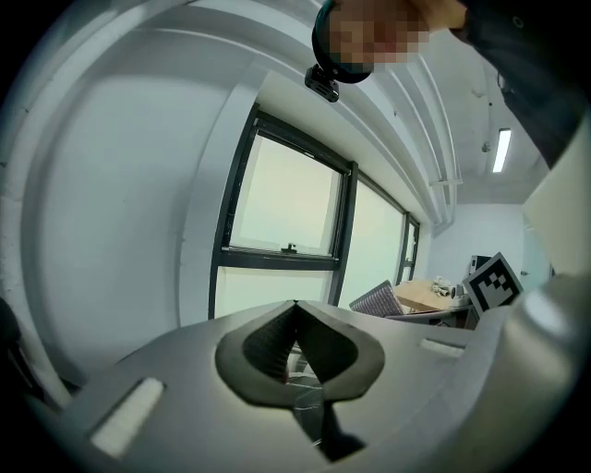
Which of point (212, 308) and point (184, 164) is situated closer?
point (184, 164)

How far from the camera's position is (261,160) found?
783 millimetres

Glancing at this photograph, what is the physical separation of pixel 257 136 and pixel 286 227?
2.016 feet

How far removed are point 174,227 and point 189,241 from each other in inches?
2.72

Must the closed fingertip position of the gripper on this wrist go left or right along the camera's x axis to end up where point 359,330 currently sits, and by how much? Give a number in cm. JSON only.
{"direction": "right", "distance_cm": 2.7}

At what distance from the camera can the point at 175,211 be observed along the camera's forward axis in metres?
0.336

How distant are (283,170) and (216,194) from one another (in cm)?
58.9

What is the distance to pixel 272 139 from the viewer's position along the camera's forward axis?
0.742 m

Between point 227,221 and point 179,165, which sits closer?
point 179,165

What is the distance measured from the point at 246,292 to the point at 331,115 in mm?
1170

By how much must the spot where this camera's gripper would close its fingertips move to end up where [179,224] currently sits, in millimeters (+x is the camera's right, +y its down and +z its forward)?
(-348, -86, 234)

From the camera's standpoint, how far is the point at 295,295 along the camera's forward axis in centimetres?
97.1

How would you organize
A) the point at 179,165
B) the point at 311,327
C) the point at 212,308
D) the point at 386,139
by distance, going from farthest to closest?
the point at 386,139 → the point at 212,308 → the point at 179,165 → the point at 311,327

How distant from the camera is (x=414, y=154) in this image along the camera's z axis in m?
0.993

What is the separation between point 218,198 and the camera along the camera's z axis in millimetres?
379

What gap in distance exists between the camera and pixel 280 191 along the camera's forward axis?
0.864 m

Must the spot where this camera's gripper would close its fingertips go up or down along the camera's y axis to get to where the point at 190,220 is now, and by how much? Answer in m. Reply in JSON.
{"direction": "up", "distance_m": 0.095}

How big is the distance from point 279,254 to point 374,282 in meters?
1.413

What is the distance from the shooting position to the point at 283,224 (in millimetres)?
897

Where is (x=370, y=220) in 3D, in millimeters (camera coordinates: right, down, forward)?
(831, -158, 1399)

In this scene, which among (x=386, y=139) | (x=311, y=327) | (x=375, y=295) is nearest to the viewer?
(x=311, y=327)

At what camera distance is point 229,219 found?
0.662m

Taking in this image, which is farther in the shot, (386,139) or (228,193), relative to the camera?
(386,139)

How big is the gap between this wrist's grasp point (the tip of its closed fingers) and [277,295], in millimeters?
873

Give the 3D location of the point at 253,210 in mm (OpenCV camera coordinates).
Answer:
(-240, -145, 793)

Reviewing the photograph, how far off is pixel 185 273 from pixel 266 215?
0.567m

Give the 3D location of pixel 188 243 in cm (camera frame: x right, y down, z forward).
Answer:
(-30.3, 2.5, 34.4)
